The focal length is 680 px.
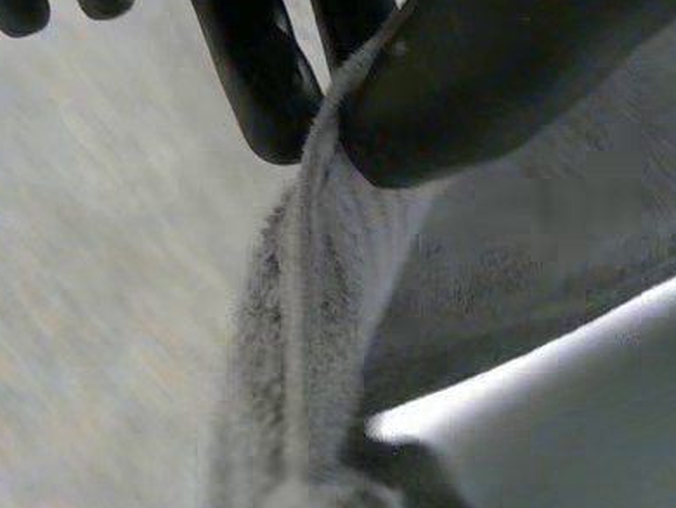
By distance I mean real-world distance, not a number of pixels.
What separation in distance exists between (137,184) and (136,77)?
9.9 centimetres

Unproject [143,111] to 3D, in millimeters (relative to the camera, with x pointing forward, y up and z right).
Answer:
(604, 129, -177)

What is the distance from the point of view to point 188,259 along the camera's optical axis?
0.61 metres

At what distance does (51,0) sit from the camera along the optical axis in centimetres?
57.5

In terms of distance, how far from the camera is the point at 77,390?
0.56 m

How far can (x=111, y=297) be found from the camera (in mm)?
580

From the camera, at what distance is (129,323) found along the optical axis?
0.58 meters

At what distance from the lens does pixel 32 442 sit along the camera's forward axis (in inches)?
21.43

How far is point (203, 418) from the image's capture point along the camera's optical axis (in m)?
0.61

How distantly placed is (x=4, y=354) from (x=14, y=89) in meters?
0.22

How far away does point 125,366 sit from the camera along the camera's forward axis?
581 mm

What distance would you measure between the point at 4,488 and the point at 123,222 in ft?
0.76

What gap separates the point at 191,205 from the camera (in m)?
0.62

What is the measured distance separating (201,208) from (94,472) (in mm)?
242

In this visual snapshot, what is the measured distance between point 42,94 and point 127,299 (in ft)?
0.62

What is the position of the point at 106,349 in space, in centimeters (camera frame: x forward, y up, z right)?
(57.5, -8.1, -19.7)

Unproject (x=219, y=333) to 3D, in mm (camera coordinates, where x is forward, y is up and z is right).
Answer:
(621, -72, -108)
